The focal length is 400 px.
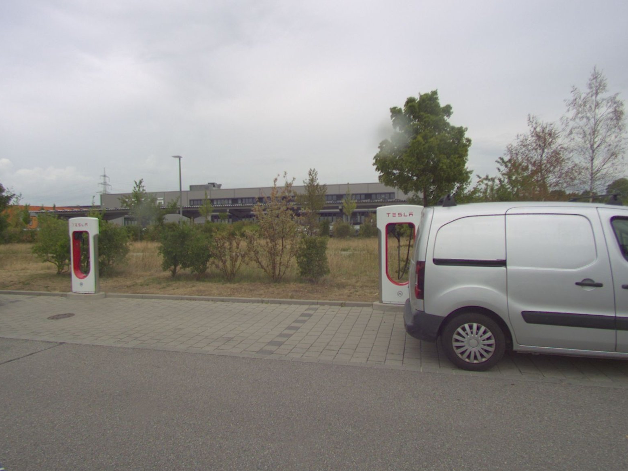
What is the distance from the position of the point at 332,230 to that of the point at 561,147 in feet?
52.0

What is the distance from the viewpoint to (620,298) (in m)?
4.06

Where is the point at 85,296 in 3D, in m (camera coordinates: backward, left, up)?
(-8.66, 5.12, -1.32)

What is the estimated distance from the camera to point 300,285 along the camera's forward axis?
9570mm

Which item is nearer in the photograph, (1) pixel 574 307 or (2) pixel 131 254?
(1) pixel 574 307

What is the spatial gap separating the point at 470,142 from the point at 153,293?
34.6 ft

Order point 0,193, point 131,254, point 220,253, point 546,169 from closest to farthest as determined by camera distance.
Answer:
1. point 220,253
2. point 131,254
3. point 0,193
4. point 546,169

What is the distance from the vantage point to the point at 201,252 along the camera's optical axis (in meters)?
10.3

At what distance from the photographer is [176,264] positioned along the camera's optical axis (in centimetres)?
1070

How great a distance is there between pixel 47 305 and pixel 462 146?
12339 millimetres

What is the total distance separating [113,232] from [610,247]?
11.2 metres

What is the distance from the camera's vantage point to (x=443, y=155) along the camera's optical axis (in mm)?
12270

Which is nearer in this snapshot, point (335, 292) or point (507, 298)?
point (507, 298)

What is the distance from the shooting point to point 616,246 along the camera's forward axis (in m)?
4.11

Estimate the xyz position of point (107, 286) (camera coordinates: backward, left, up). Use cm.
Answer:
(-989, 525, -127)

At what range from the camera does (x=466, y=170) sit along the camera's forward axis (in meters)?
13.0

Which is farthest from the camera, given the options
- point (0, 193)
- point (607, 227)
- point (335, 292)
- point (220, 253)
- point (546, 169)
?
point (546, 169)

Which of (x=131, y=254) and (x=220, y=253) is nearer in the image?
(x=220, y=253)

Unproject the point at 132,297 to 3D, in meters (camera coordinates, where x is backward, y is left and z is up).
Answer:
(-8.65, 4.02, -1.34)

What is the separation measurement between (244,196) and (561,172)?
60.0 m

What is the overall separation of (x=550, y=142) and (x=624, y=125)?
18.4 feet

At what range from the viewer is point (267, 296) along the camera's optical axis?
331 inches

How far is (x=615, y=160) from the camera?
22782 millimetres
